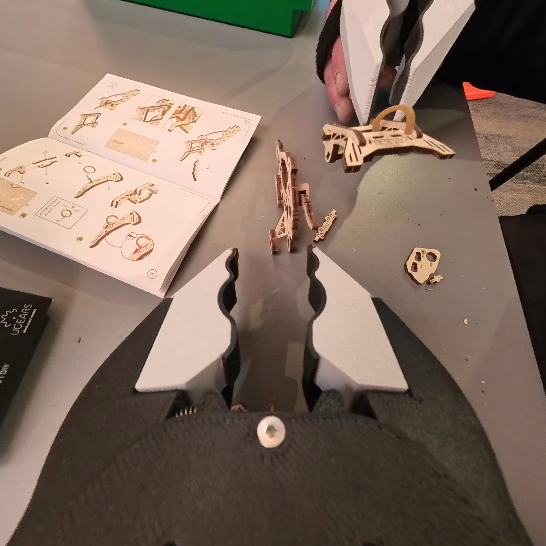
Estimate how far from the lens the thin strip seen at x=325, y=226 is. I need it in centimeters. The thin strip seen at x=325, y=226 sits about 17.8 cm away.
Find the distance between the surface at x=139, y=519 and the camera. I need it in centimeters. 3.8 cm or so.
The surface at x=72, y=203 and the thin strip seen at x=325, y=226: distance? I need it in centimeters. The distance is about 18.7 cm.
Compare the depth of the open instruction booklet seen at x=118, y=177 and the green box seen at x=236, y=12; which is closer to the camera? The closer one is the open instruction booklet.
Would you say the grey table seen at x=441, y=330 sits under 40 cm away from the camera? yes
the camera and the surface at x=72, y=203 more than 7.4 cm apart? yes
